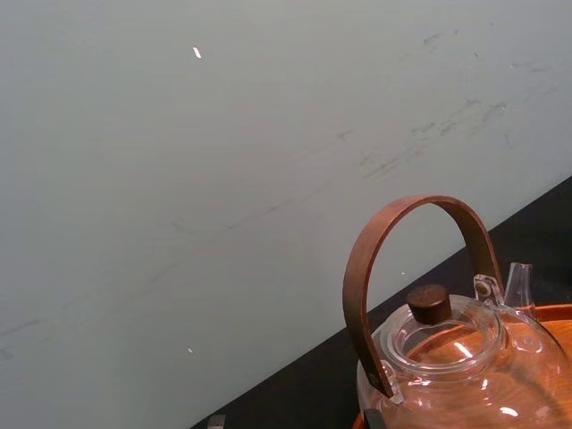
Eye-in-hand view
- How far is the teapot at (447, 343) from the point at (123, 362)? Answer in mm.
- 319 mm
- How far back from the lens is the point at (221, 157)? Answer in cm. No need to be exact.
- 38 cm
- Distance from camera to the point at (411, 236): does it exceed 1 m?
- nope
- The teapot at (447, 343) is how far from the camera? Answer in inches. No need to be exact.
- 8 in
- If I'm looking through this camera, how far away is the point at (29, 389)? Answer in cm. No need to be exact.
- 35 cm
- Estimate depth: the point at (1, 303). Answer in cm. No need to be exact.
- 33 cm
